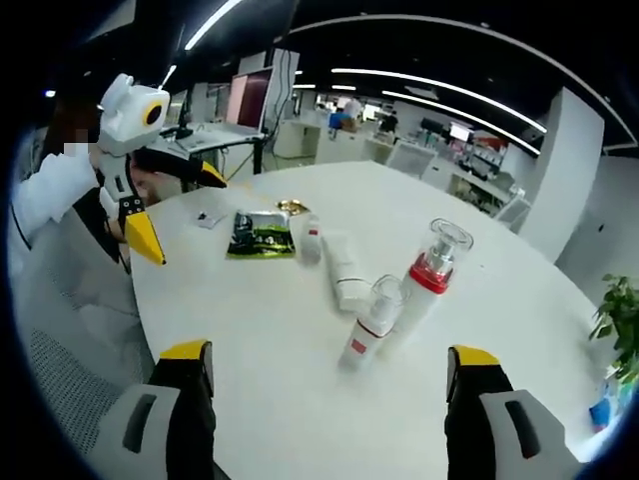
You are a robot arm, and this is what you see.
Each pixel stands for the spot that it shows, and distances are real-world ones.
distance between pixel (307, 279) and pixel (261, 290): 7.1 centimetres
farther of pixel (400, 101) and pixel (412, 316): Pixel (400, 101)
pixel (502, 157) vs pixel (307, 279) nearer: Pixel (307, 279)
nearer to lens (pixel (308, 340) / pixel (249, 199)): Pixel (308, 340)
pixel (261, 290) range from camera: 28.2 centimetres
